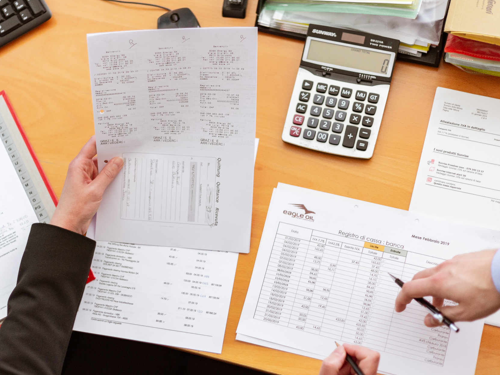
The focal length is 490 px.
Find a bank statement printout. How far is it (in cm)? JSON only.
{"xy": [358, 284], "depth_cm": 60.2}
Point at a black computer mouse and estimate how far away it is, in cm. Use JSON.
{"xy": [177, 19], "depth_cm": 66.6}
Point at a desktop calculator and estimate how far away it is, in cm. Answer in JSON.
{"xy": [340, 92], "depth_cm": 62.5}
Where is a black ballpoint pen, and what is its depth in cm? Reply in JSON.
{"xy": [429, 308], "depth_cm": 55.6}
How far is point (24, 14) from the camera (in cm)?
68.4
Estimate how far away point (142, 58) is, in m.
0.612
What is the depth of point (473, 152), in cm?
61.3
